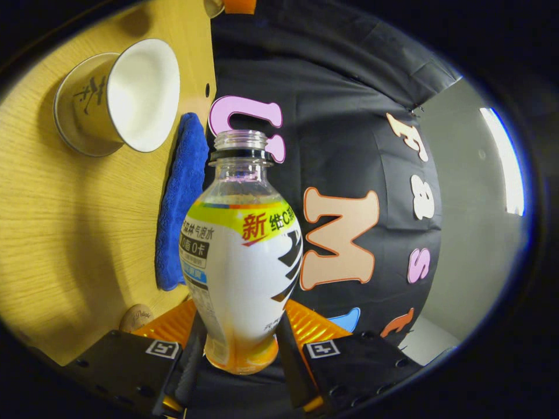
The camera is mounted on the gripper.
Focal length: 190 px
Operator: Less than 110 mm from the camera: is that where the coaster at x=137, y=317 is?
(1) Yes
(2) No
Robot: (2)
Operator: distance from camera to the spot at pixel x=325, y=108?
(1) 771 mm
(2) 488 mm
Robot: (1)
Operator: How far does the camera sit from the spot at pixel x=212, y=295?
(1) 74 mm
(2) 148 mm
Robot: (1)
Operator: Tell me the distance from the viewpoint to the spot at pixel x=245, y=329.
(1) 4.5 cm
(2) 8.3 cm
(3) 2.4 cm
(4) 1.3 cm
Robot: (2)
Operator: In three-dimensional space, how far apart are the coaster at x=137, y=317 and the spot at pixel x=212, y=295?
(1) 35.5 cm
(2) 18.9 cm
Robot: (1)
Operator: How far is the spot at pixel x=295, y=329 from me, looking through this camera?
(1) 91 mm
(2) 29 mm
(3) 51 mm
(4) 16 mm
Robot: (1)
